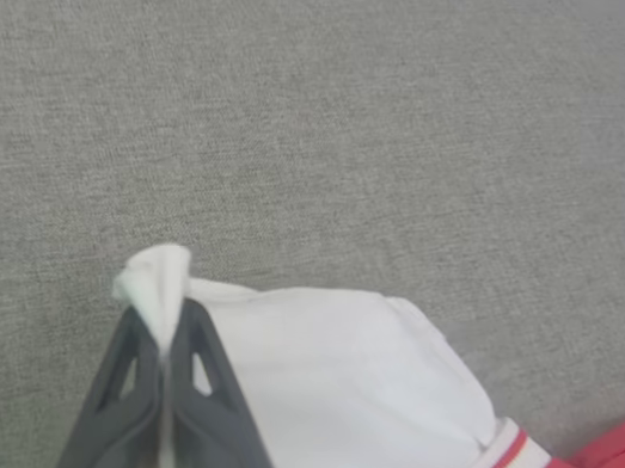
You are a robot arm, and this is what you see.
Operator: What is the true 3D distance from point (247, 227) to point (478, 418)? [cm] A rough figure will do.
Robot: 9
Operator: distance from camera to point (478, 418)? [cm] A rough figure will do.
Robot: 19
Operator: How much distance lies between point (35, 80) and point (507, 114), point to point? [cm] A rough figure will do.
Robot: 19
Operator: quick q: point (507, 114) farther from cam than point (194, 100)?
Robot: yes
